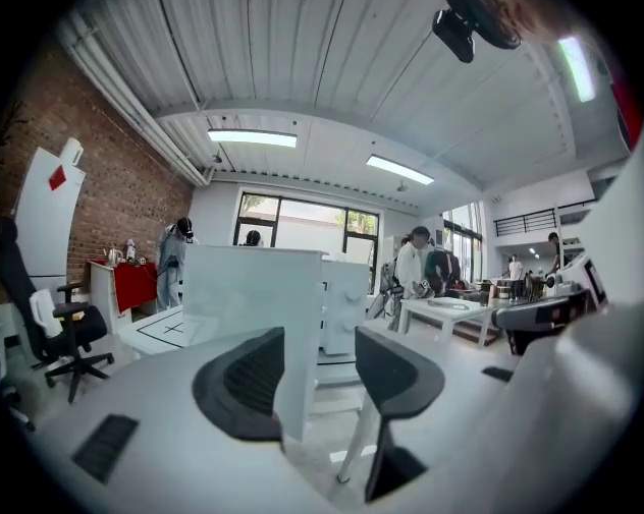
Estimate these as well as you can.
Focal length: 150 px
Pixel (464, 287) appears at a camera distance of 2990 mm.
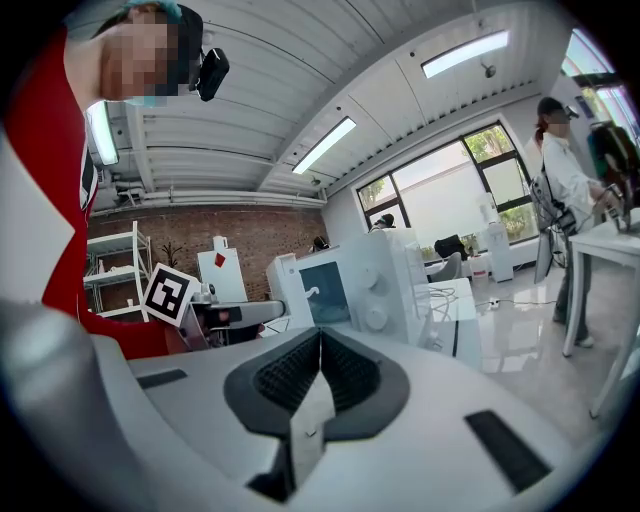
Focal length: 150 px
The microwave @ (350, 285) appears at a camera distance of 301 mm.
